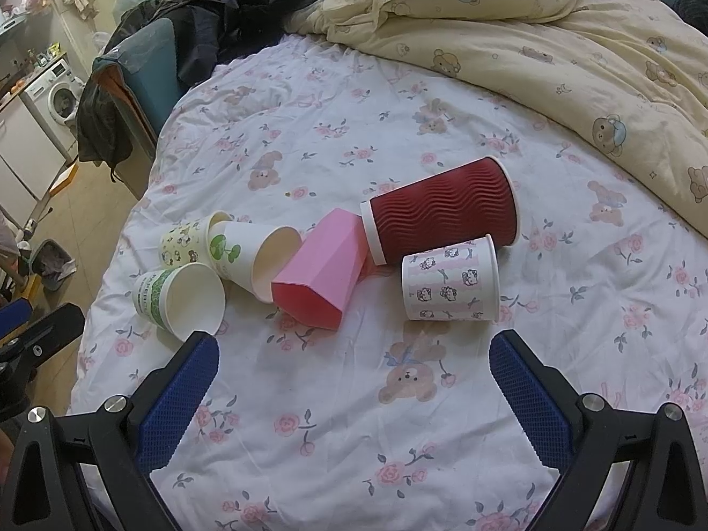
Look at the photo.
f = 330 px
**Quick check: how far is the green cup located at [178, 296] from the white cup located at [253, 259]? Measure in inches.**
That's roughly 3.1 in.

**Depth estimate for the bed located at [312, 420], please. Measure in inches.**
That's 8.9 in.

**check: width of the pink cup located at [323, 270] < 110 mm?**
Yes

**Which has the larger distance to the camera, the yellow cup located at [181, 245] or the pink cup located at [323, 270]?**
The yellow cup sits farther back.

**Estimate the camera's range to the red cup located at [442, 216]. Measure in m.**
Maybe 0.259 m.

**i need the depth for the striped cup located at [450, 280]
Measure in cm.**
Maybe 22.9 cm.

